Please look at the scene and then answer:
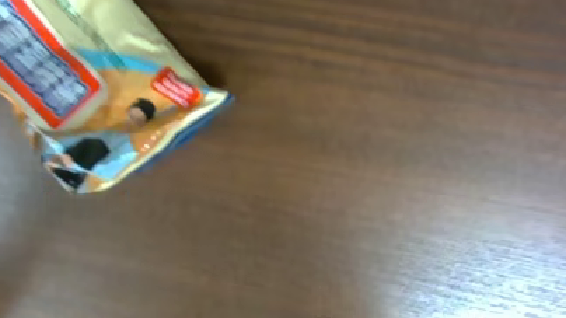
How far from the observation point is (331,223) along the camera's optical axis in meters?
0.32

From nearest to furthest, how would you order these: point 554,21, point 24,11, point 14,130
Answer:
1. point 24,11
2. point 554,21
3. point 14,130

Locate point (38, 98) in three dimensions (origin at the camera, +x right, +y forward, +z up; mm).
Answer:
(-146, 256, 37)

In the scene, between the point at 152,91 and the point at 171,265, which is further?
the point at 171,265

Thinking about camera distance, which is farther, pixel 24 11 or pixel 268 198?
pixel 268 198

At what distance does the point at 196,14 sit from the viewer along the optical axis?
11.33 inches

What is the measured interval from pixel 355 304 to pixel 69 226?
22.3 cm

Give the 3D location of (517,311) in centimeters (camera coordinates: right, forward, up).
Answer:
(15.4, 32.1, -10.2)

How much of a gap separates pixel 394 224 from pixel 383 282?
4.3cm

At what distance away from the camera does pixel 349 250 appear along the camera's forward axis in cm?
32.0

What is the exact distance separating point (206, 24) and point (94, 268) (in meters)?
0.21

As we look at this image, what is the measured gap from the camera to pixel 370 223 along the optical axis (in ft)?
1.03

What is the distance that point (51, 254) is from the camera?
0.34m

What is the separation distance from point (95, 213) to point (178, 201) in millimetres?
68

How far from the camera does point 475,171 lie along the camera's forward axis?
30.0 cm

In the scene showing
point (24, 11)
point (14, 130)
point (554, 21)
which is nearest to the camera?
point (24, 11)

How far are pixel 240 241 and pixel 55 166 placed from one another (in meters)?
0.14

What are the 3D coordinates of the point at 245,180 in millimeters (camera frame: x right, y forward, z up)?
(-26, 313, -15)

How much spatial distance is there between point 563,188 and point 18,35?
33.9 centimetres

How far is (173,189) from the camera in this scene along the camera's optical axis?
0.32 metres

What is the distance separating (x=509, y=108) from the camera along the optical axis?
0.29m

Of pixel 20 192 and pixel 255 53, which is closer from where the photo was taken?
pixel 255 53

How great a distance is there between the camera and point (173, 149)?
0.31 m
